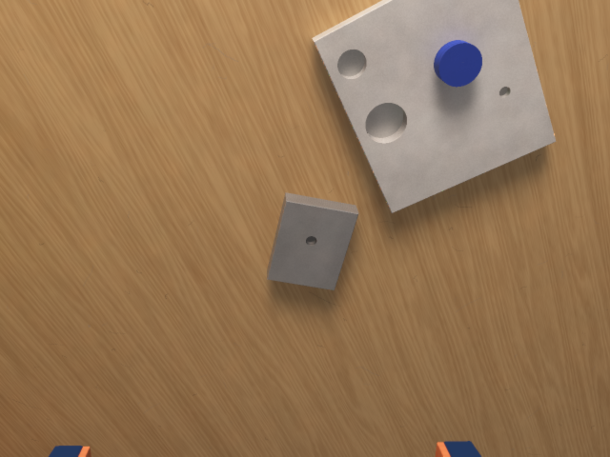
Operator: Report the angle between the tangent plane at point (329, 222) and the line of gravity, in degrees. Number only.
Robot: 90
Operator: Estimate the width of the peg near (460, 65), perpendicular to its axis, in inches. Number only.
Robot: 1
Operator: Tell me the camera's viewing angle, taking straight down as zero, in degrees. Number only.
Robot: 29
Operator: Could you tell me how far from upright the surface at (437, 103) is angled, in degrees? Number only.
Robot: 90
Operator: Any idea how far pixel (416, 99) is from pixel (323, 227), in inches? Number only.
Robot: 4
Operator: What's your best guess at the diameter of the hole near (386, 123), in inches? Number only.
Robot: 1
